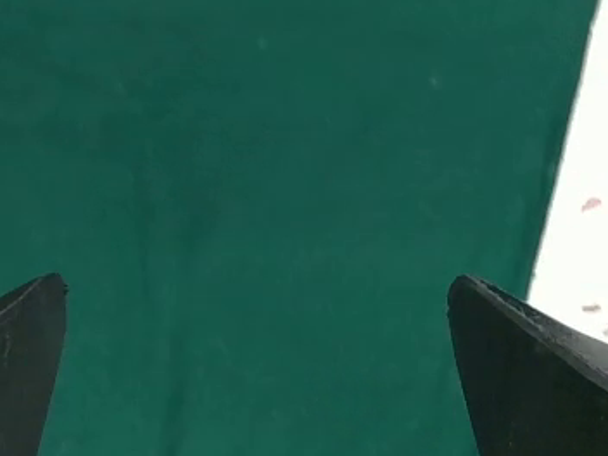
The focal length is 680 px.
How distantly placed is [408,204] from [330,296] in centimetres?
5.9

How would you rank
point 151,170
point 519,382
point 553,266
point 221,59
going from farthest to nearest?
point 553,266 → point 151,170 → point 221,59 → point 519,382

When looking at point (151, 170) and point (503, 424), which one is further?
point (151, 170)

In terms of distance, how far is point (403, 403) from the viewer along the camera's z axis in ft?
1.19

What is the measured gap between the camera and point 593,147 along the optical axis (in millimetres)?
299

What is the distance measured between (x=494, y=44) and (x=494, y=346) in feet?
0.59

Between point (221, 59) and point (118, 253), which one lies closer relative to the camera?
point (221, 59)

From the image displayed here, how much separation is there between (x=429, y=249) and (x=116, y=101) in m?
0.15

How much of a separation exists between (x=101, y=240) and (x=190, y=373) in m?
0.09

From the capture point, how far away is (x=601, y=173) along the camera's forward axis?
0.30 meters

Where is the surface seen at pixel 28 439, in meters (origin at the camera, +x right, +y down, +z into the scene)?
(-0.051, 0.039, 0.124)

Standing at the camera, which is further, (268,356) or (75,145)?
(268,356)

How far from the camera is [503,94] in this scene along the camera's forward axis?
282 mm

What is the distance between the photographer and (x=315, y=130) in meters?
0.29

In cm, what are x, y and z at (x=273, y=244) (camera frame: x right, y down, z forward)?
(-1.4, 0.7, 31.4)

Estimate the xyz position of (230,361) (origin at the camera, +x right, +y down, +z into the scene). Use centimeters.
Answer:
(-3.8, 6.8, 34.6)

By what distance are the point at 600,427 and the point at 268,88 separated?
0.702ft

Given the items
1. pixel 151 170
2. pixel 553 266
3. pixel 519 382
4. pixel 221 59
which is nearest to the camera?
pixel 519 382

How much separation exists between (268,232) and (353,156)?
0.05 metres

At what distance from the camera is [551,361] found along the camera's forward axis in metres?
0.10

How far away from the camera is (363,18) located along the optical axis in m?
0.27

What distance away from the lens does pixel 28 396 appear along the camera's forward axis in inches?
4.85

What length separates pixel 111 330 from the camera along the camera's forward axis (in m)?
0.34
